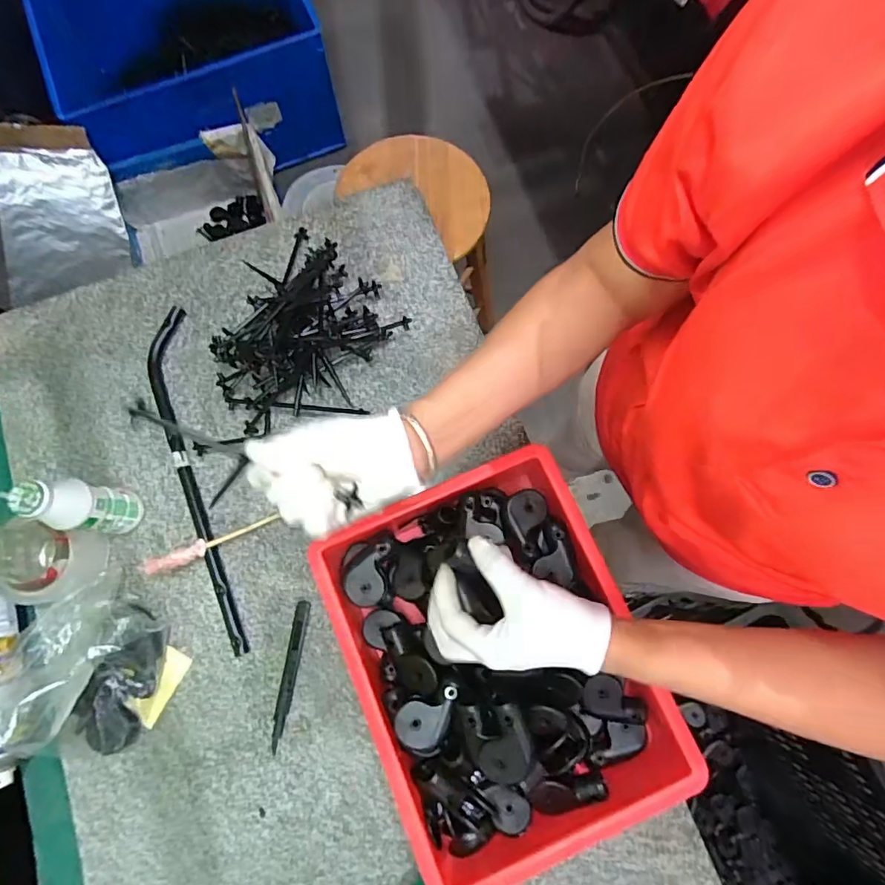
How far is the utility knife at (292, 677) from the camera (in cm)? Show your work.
Edges: (305, 599), (273, 755)
Physical size across the line of sight ≈ 17.4 cm
Size in pixels = √((305 − 273)² + (755 − 599)²) = 159 px
Focal length ≈ 500 px
Distance = focal length × physical size / size in pixels = 500 × 17.4 / 159 = 54.7 cm
